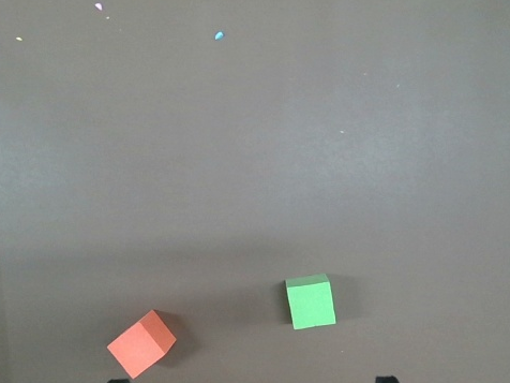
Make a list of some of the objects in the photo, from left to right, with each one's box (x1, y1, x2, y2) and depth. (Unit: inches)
orange cube: [107, 310, 176, 379]; 22.6 in
green cube: [286, 274, 336, 329]; 22.2 in

